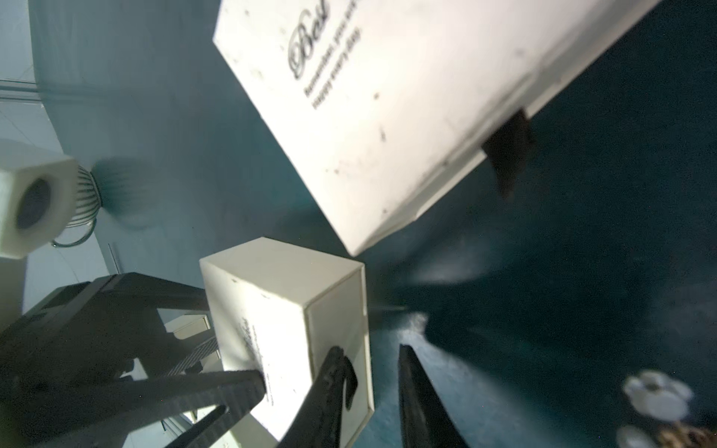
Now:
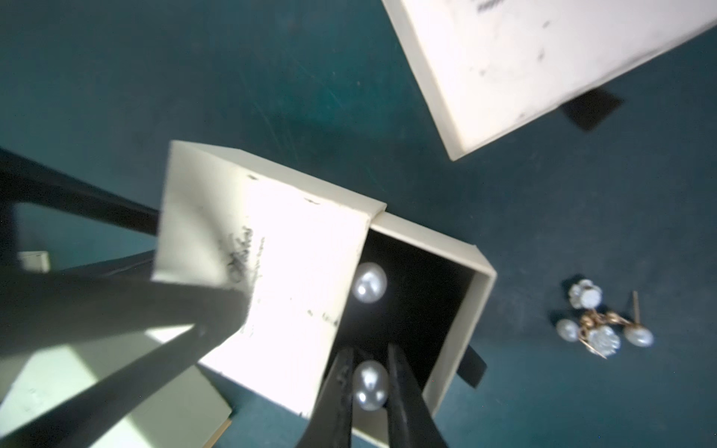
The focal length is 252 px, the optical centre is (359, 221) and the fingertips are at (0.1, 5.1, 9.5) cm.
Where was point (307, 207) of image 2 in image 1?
[264, 301]
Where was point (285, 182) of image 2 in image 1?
[251, 281]
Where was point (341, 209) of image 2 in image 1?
[282, 301]
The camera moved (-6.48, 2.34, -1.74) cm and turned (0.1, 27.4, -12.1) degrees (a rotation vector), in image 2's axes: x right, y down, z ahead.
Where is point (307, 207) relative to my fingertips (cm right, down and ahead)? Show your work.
Match in image 1: (264, 301)
Lens distortion: small
Corrected for the turn = (264, 301) rotated by (-0.1, -27.4, 12.1) degrees = (54, 288)
Parallax in x = 54 − 307 = -253 px
Pixels from centre = 54 − 359 = -305 px
Depth = (focal length × move right − pixels from centre × move ahead) / parallax = (252 × (-6.48) − (-305) × (-1.74)) / (-253) = (-1632.96 − 530.7) / (-253) = -2163.66 / (-253) = 8.6 cm
Right of the camera = (x − centre x) × depth / focal length = (307 − 359) × 8.6 / 252 = -1.8 cm
Down from the camera = (y − centre y) × depth / focal length = (207 − 221) × 8.6 / 252 = -0.5 cm
From the fingertips = (right, down, depth) − fingertips = (-1.8, -0.5, 8.6) − (0.1, 5.1, 9.5) = (-1.9, -5.6, -0.9) cm
Would the fingertips close on that exact spot? no
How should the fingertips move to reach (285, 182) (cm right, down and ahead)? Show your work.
Match in image 1: (251, 281)
Lens distortion: small
Corrected for the turn = (251, 281) rotated by (-0.1, -27.4, 12.1) degrees = (35, 258)
Parallax in x = 35 − 285 = -250 px
Pixels from centre = 35 − 359 = -324 px
Depth = (focal length × move right − pixels from centre × move ahead) / parallax = (252 × (-6.48) − (-324) × (-1.74)) / (-250) = (-1632.96 − 563.76) / (-250) = -2196.72 / (-250) = 8.8 cm
Right of the camera = (x − centre x) × depth / focal length = (285 − 359) × 8.8 / 252 = -2.6 cm
Down from the camera = (y − centre y) × depth / focal length = (182 − 221) × 8.8 / 252 = -1.4 cm
From the fingertips = (right, down, depth) − fingertips = (-2.6, -1.4, 8.8) − (0.1, 5.1, 9.5) = (-2.7, -6.5, -0.7) cm
Would the fingertips close on that exact spot? no
